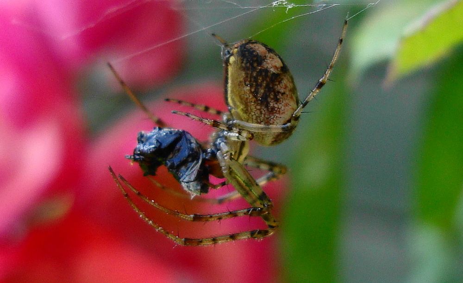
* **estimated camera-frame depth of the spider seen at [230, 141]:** 4.1 cm
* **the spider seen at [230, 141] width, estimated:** 1.1 cm
